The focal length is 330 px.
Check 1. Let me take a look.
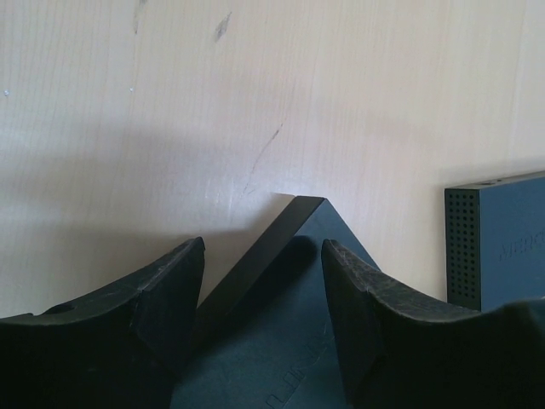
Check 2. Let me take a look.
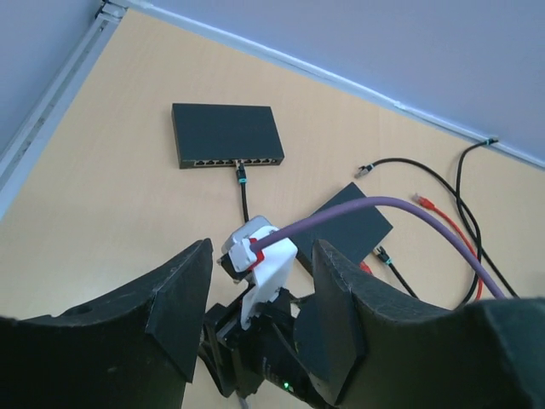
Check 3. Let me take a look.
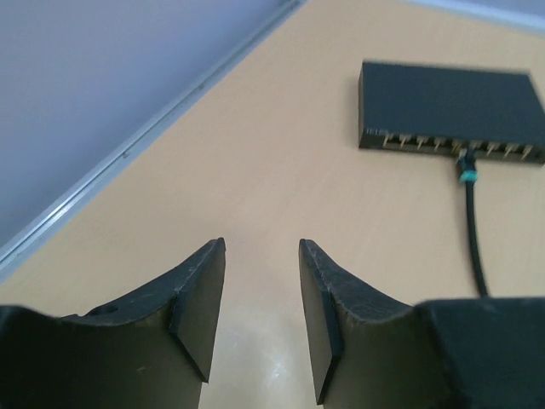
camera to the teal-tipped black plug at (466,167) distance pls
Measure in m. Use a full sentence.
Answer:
The estimated depth of the teal-tipped black plug at (466,167) from the camera is 0.266 meters.
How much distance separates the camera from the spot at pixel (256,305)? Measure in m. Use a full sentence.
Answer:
The spot at pixel (256,305) appears at a camera distance of 0.221 meters.
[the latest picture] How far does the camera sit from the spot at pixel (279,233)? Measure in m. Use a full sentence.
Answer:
The range from the camera to the spot at pixel (279,233) is 0.251 meters.
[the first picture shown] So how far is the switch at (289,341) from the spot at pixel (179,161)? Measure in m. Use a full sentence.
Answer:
A string stretched from the switch at (289,341) to the spot at pixel (179,161) would measure 0.093 meters.
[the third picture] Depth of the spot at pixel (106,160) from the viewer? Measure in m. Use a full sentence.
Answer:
The camera depth at the spot at pixel (106,160) is 0.321 meters.
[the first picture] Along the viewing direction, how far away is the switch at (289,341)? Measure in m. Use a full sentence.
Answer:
Looking through the camera, the switch at (289,341) is about 0.147 meters away.
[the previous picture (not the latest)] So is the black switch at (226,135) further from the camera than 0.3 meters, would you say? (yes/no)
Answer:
yes
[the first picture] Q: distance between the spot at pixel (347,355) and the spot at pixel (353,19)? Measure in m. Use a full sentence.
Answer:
As the crow flies, the spot at pixel (347,355) to the spot at pixel (353,19) is 0.178 meters.
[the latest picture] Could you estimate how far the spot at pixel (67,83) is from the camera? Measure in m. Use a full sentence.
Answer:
The range from the camera to the spot at pixel (67,83) is 0.276 meters.
